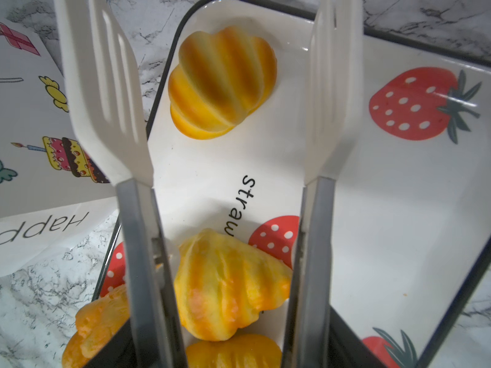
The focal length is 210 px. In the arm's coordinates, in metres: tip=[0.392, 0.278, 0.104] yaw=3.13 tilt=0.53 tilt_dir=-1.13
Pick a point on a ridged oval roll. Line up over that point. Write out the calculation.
Ridged oval roll: at (222, 82)
Where the gripper would land: (269, 243)
Gap right in the picture ≈ -0.027 m
Gap up in the picture ≈ 0.111 m
Picture right, in the arm's axes = (cos(yaw), sin(yaw)) = (cos(3.13), sin(3.13)) = (-1.000, 0.012)
Picture up, in the arm's axes = (-sin(yaw), cos(yaw)) = (-0.012, -1.000)
Move = gap right × picture right + gap up × picture up = -0.027 × (-1.000, 0.012) + 0.111 × (-0.012, -1.000) = (0.026, -0.111) m
Target = tip + move = (0.392, 0.278) + (0.026, -0.111) = (0.418, 0.167) m
Length of the move = √(0.026² + (-0.111)²) = 0.114 m
Lined up before moving (within 0.02 m)? 0.114 ≥ 0.02, so no
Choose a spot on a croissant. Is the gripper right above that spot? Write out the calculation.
Croissant: at (225, 280)
Where the gripper would land: (269, 243)
Gap right in the picture ≈ -0.027 m
Gap up in the picture ≈ -0.016 m
Picture right, in the arm's axes = (cos(yaw), sin(yaw)) = (cos(3.13), sin(3.13)) = (-1.000, 0.012)
Picture up, in the arm's axes = (-sin(yaw), cos(yaw)) = (-0.012, -1.000)
Move = gap right × picture right + gap up × picture up = -0.027 × (-1.000, 0.012) + (-0.016) × (-0.012, -1.000) = (0.027, 0.016) m
Target = tip + move = (0.392, 0.278) + (0.027, 0.016) = (0.419, 0.294) m
Length of the move = √(0.027² + 0.016²) = 0.031 m
Lined up (within 0.02 m)? 0.031 ≥ 0.02, so no
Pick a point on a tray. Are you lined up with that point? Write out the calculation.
Tray: at (397, 206)
Where the gripper would land: (269, 243)
Gap right in the picture ≈ 0.095 m
Gap up in the picture ≈ 0.033 m
Picture right, in the arm's axes = (cos(yaw), sin(yaw)) = (cos(3.13), sin(3.13)) = (-1.000, 0.012)
Picture up, in the arm's axes = (-sin(yaw), cos(yaw)) = (-0.012, -1.000)
Move = gap right × picture right + gap up × picture up = 0.095 × (-1.000, 0.012) + 0.033 × (-0.012, -1.000) = (-0.095, -0.032) m
Target = tip + move = (0.392, 0.278) + (-0.095, -0.032) = (0.297, 0.246) m
Length of the move = √((-0.095)² + (-0.032)²) = 0.100 m
Lined up (within 0.02 m)? 0.100 ≥ 0.02, so no
